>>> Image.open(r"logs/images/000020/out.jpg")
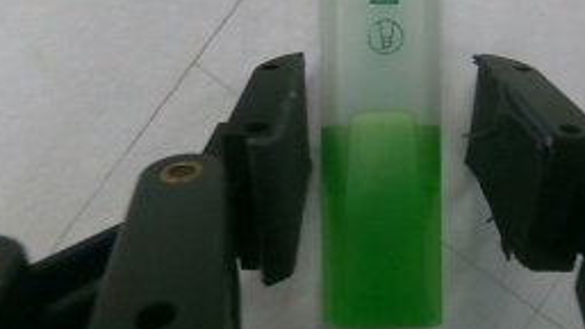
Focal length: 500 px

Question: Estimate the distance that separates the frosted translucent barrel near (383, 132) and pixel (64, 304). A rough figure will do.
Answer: 6 centimeters

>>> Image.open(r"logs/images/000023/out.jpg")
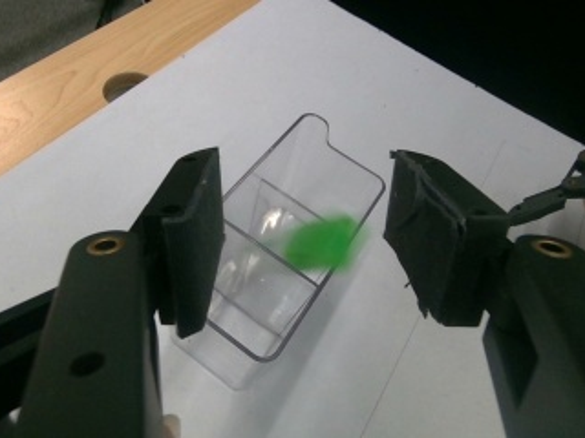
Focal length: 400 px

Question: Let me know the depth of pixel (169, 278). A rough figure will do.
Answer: 8 centimeters

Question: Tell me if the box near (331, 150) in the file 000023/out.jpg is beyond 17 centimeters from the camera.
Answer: yes

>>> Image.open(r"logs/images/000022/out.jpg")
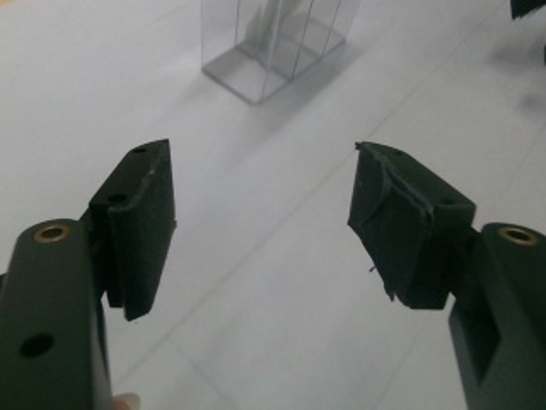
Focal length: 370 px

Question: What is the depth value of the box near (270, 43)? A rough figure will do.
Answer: 23 centimeters

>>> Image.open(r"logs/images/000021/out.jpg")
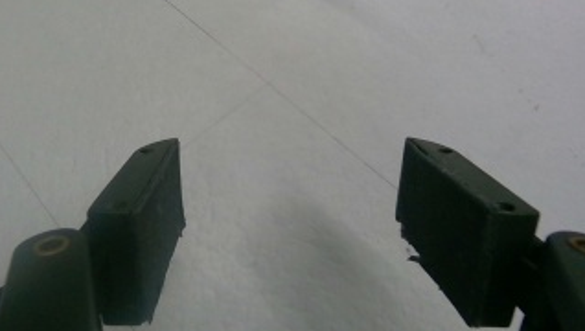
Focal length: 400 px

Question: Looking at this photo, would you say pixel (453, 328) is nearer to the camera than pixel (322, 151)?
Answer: yes

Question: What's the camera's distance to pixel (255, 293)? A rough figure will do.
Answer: 12 centimeters

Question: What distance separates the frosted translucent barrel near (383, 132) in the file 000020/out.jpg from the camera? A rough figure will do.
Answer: 9 centimeters

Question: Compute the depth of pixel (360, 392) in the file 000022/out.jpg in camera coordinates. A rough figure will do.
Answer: 18 centimeters

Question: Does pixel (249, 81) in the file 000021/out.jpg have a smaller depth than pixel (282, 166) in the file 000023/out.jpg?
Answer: yes

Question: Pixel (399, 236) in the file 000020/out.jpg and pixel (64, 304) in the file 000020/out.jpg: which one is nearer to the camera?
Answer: pixel (64, 304) in the file 000020/out.jpg

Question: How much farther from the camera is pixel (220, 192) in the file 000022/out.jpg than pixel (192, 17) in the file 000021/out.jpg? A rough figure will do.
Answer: 5 centimeters

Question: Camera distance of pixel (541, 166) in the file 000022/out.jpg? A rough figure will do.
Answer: 28 centimeters

